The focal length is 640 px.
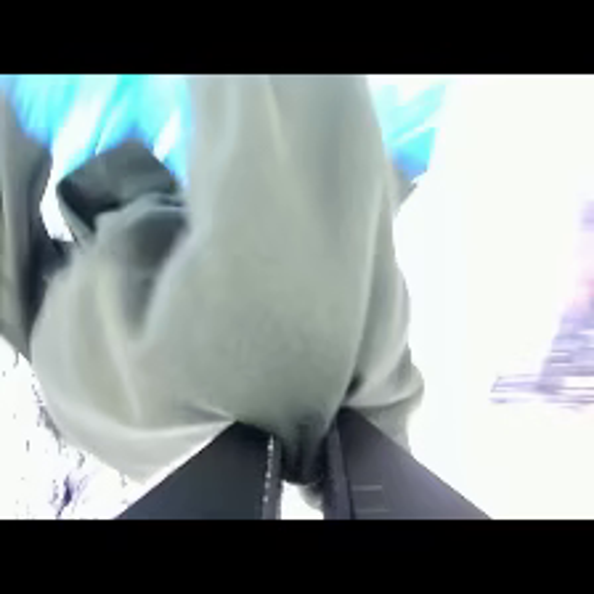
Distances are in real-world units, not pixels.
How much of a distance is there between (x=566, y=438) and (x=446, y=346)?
0.327ft

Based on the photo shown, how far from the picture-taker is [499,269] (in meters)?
0.408

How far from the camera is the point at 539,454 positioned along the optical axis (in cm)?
40.8

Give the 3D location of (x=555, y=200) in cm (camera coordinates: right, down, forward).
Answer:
(17.9, -6.9, 40.8)

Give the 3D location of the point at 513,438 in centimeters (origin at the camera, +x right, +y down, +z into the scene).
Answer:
(15.1, 8.4, 40.7)

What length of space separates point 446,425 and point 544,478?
7.3cm

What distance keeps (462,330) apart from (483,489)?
10.2cm

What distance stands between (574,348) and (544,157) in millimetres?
125

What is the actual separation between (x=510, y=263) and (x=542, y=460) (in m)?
0.128

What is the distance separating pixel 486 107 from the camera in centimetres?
39.9

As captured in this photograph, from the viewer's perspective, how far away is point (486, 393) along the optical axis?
1.334 ft

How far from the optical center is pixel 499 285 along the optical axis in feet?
1.341

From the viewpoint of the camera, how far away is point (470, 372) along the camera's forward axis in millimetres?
406

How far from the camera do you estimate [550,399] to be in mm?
411

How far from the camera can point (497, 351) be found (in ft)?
1.340

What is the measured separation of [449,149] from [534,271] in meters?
0.096

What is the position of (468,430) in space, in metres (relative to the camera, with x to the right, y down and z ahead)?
(0.121, 0.079, 0.404)

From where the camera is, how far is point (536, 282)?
41.1 centimetres
